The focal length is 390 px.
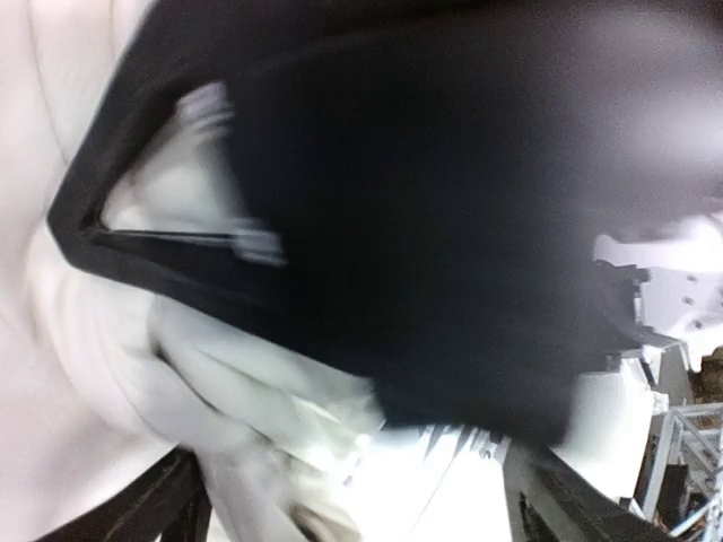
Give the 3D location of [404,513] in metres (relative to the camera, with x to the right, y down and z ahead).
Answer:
(0.037, 0.197, 0.263)

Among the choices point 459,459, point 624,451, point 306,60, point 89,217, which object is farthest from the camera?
point 624,451

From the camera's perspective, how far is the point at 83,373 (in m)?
0.078

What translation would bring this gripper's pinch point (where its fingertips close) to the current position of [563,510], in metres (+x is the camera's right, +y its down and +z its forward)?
(0.042, -0.001, -0.033)

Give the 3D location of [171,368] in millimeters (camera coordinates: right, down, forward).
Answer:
(-42, 23, 77)

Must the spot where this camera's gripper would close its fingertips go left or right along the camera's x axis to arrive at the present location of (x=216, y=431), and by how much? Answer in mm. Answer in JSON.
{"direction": "left", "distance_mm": 33}

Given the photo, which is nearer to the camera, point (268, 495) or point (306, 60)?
point (306, 60)

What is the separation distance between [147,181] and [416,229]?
5.3 cm

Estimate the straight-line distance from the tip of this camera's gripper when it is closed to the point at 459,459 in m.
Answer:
0.256

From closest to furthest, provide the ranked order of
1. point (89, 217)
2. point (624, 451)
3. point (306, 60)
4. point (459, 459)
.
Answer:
point (306, 60)
point (89, 217)
point (459, 459)
point (624, 451)

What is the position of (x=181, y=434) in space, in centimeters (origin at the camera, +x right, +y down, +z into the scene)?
(-4.2, 4.0, 7.9)

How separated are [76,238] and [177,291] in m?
0.031

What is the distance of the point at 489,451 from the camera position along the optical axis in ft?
1.061

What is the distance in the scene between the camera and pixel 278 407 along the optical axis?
0.263 feet

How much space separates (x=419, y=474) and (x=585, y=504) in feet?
0.826

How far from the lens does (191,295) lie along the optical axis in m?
0.066

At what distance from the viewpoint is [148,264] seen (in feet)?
0.220

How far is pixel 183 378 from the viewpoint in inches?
3.04

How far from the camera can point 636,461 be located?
542 millimetres

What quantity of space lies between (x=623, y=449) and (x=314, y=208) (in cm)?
72.6

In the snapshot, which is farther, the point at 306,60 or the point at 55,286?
the point at 55,286

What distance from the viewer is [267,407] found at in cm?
7.9

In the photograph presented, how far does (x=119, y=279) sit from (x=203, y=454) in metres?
0.047

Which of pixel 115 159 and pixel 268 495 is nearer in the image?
pixel 115 159

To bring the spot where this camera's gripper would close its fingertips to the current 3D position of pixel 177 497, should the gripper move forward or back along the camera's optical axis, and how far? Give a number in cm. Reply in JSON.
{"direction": "back", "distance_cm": 2.2}

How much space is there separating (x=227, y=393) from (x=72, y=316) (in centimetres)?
4.6

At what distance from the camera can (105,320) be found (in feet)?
0.250
